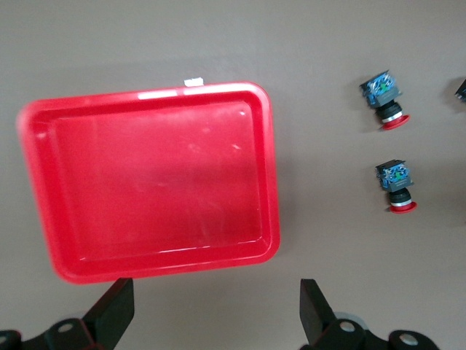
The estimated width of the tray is 0.337 m.
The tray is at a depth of 0.392 m.
